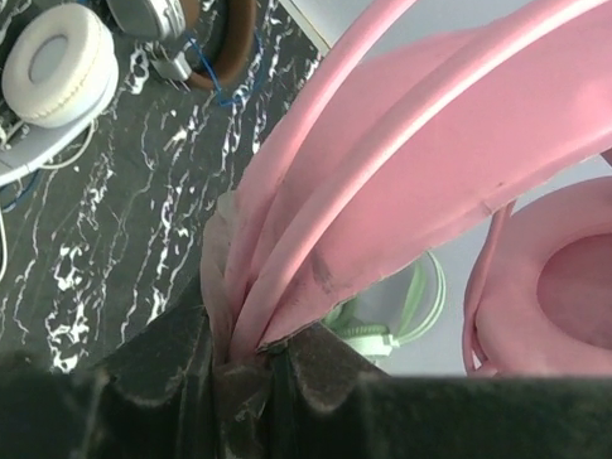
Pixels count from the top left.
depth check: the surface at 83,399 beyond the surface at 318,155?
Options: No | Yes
No
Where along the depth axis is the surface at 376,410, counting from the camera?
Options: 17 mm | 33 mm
33 mm
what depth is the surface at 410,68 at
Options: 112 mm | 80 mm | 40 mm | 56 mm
112 mm
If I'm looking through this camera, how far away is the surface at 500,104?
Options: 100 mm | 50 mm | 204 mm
100 mm
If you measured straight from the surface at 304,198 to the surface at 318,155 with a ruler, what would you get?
9 mm
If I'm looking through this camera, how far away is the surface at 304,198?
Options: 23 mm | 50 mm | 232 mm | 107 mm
107 mm
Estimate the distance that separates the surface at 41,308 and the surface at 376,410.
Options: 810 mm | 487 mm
487 mm
